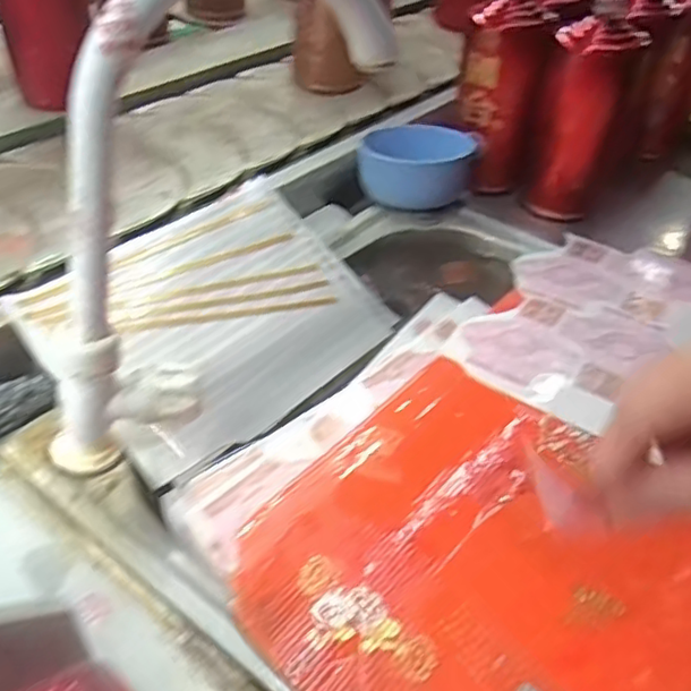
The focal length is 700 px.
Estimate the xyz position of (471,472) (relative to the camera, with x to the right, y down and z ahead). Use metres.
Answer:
(0.078, 0.079, 0.433)

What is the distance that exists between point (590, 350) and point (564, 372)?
0.128 ft

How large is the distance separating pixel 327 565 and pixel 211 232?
0.978ft

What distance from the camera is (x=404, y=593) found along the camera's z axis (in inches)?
14.76

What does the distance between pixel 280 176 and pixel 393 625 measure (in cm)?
40.6

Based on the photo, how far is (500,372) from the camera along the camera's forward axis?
1.668 ft

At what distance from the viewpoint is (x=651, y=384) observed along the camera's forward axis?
23.2 centimetres

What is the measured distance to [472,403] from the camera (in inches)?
19.01

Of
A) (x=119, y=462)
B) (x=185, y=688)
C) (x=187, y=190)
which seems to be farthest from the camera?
(x=187, y=190)

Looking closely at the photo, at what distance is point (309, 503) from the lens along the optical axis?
0.41 metres

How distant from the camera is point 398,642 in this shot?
0.35 meters

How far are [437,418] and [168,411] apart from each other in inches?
6.99

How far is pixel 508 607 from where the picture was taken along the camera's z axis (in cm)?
36.8

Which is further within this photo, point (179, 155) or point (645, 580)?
point (179, 155)

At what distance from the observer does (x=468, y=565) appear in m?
0.39

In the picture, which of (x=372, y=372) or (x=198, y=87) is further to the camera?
(x=198, y=87)

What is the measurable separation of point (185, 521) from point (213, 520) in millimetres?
18

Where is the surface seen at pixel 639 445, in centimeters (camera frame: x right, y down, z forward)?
(9.9, 3.4, 23.4)

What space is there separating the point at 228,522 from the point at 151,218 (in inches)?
10.94

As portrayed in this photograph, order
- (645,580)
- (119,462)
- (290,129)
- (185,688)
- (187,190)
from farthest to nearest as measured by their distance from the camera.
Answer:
(290,129), (187,190), (119,462), (645,580), (185,688)

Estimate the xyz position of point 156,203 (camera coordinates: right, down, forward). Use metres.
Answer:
(-0.162, -0.122, 0.599)

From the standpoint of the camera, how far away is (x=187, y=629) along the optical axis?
362 millimetres

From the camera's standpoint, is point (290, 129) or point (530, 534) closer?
point (530, 534)
